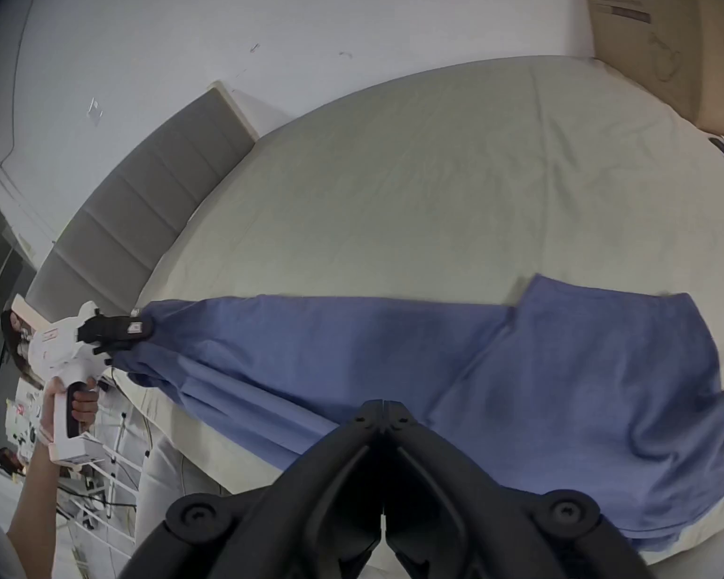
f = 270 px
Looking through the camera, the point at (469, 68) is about 23.5 in away.
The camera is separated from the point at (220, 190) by 32.3 in.
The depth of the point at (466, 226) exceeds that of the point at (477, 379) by 3.4 in.
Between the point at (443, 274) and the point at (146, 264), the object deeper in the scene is the point at (146, 264).
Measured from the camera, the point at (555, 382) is 5.7 in away.
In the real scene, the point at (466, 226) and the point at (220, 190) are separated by 34.3 in, point to point.
